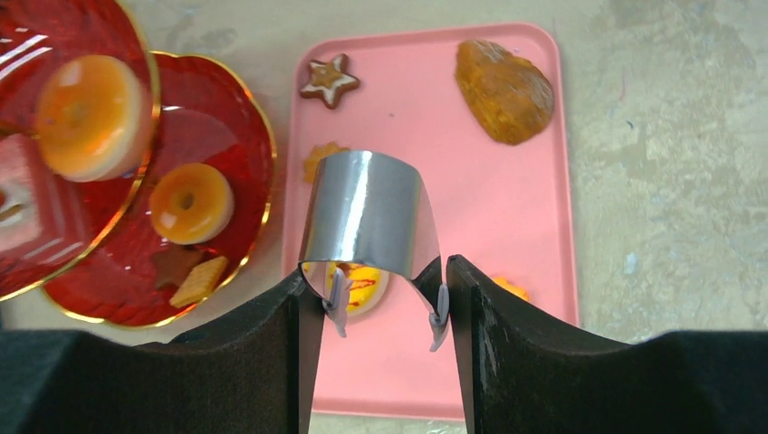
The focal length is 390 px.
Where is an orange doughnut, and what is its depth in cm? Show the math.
Location: (190, 198)
Endpoints: (152, 224), (229, 185)
Apparent size = sqrt((229 - 152)**2 + (224 - 185)**2) = 86 px
Real size ~ 6.7 cm
Depth = focal length * real size / apparent size = 390 * 6.7 / 86 = 30.4 cm
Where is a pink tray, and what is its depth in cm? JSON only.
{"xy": [404, 117], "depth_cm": 33.0}
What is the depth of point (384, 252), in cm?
10.0
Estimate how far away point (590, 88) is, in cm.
31.0
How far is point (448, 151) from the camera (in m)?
0.318
